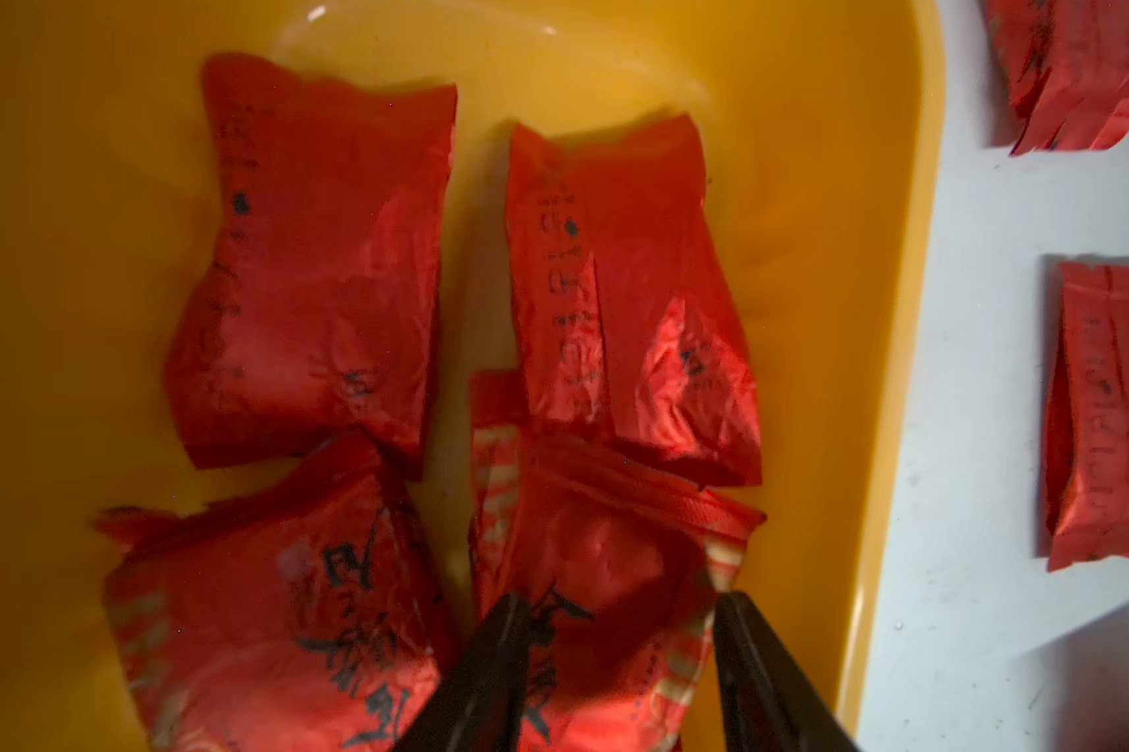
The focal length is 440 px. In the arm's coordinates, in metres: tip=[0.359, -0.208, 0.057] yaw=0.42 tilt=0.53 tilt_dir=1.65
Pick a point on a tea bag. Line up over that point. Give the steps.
Tea bag: pixel (603, 555)
Going straight down, the gripper lands at: (626, 609)
Offset right in the picture ≈ -0.005 m
Offset up in the picture ≈ 0.012 m
Picture right, in the arm's axes = (cos(yaw), sin(yaw)) = (cos(0.42), sin(0.42)) = (0.913, 0.408)
Picture up, in the arm's axes = (-sin(yaw), cos(yaw)) = (-0.408, 0.913)
Move = offset right * picture right + offset up * picture up = -0.005 * (0.913, 0.408) + 0.012 * (-0.408, 0.913) = (-0.009, 0.009) m
Target = tip + move = (0.359, -0.208) + (-0.009, 0.009) = (0.350, -0.199) m
Distance to move = sqrt((-0.009)^2 + 0.009^2) = 0.013 m
Lined up before moving (within 0.02 m)? 0.013 < 0.02, so yes
